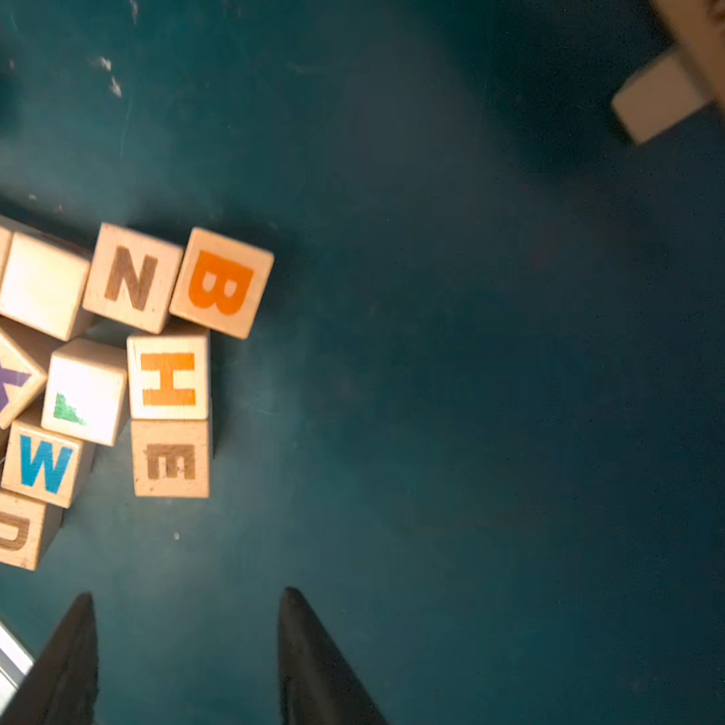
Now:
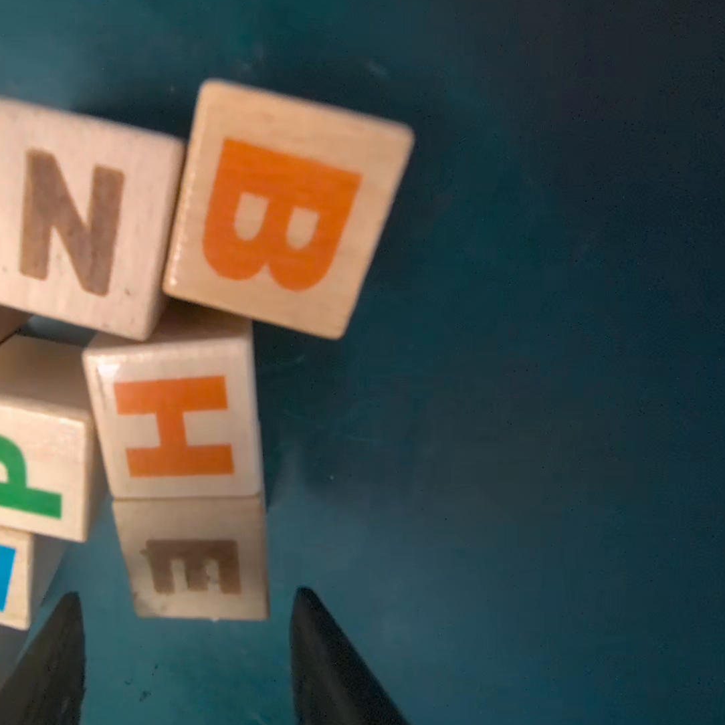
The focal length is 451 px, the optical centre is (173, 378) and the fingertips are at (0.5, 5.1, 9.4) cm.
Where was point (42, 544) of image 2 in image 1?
[87, 448]
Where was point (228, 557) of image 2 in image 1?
[189, 455]
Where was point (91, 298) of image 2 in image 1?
[136, 311]
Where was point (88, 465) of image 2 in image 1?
[121, 400]
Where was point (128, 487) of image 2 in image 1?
[140, 411]
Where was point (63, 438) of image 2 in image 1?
[110, 383]
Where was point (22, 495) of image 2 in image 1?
[82, 416]
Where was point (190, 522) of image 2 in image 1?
[170, 433]
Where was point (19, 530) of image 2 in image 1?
[76, 437]
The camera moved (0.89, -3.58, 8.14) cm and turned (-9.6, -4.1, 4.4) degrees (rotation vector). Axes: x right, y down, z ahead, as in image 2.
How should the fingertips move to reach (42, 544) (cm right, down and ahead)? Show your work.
Same point in image 1: (87, 448)
Lens distortion: small
With the camera's turn undone = (87, 448) rotated by (9.6, 4.1, -4.4) degrees = (124, 377)
Shift in y = 377 - 544 = -167 px
Pixels from centre = 377 - 378 = -1 px
Depth = (focal length * move down - pixels from centre * move ahead) / shift = (451 * (-3.58) - (-1) * 8.14) / (-167) = (-1614.58 - (-8.14)) / (-167) = -1606.44 / (-167) = 9.6 cm
Right of the camera ~ -2.8 cm
Down from the camera ~ 3.3 cm
Offset = (right, down, depth) - fingertips = (-2.8, 3.3, 9.6) - (0.5, 5.1, 9.4) = (-3.3, -1.8, 0.2) cm
Between the fingers? maybe
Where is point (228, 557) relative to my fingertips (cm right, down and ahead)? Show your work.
Same point in image 1: (189, 455)
Lens distortion: small
With the camera's turn undone = (189, 455) rotated by (9.6, 4.1, -4.4) degrees = (224, 376)
Shift in y = 376 - 557 = -181 px
Pixels from centre = 376 - 378 = -2 px
Depth = (focal length * move down - pixels from centre * move ahead) / shift = (451 * (-3.58) - (-2) * 8.14) / (-181) = (-1614.58 - (-16.28)) / (-181) = -1598.3 / (-181) = 8.8 cm
Right of the camera ~ 1.1 cm
Down from the camera ~ 3.3 cm
Offset = (right, down, depth) - fingertips = (1.1, 3.3, 8.8) - (0.5, 5.1, 9.4) = (0.6, -1.8, -0.6) cm
Between the fingers? no
